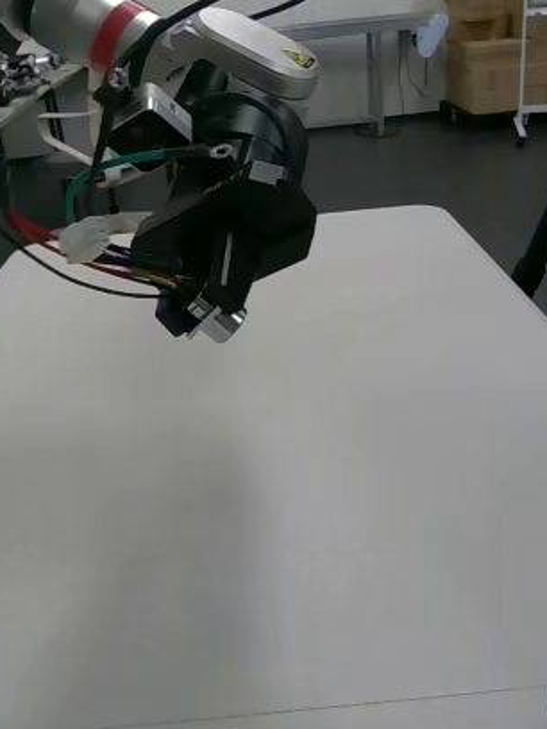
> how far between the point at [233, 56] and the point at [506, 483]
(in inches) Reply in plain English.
The straight-line distance between the point at [233, 56] and the point at [506, 483] is 14.9 in.
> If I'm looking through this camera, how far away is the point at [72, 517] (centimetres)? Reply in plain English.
The point at [72, 517] has a depth from the camera of 56.9 cm.
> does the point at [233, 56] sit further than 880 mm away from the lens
no
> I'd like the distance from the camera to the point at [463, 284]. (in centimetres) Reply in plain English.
The z-distance from the camera to the point at [463, 284] is 89.7 cm.
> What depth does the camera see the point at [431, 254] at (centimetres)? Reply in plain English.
Measured from the camera, the point at [431, 254] is 99.3 cm away.
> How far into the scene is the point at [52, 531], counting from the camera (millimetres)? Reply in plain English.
From the lens, the point at [52, 531] is about 557 mm away.
